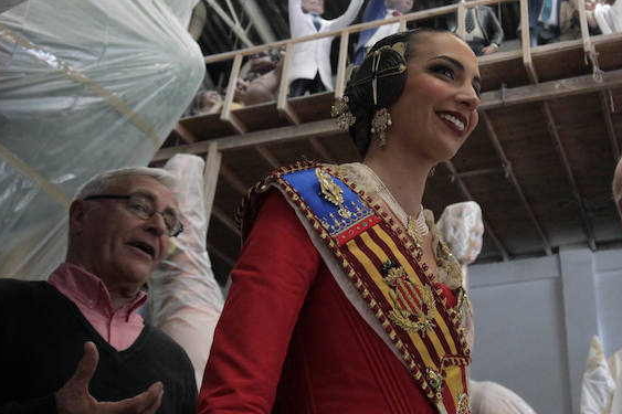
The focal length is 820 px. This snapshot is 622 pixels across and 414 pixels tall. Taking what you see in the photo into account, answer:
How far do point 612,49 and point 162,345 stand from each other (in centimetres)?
644

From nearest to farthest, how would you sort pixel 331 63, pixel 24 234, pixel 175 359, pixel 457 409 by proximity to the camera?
1. pixel 457 409
2. pixel 175 359
3. pixel 24 234
4. pixel 331 63

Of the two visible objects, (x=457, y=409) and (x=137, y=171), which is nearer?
(x=457, y=409)

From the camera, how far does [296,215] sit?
1354mm

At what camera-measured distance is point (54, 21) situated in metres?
3.34

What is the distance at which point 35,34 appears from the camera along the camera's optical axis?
3260 mm

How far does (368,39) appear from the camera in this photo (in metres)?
9.13

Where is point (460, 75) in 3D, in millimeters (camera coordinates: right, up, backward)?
(292, 258, -1586)

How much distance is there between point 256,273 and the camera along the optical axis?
4.19 ft

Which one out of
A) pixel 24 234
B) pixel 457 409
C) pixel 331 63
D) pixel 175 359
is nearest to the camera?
pixel 457 409

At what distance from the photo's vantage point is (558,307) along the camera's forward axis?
380 inches

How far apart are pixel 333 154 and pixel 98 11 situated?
5.66 meters

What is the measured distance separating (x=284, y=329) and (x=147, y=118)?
2676 millimetres

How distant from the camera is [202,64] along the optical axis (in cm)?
418

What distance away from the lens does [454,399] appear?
135 cm

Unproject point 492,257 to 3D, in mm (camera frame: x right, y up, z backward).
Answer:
(2373, -666, -10572)

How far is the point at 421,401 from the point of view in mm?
1287

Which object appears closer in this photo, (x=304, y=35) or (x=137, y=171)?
(x=137, y=171)

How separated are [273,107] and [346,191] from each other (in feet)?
24.2

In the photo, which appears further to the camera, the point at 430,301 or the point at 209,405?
the point at 430,301

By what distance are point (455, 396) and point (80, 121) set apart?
2492mm

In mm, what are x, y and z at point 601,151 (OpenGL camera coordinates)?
(3096, 590, -8523)

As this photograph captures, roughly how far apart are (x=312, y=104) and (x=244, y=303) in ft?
24.3
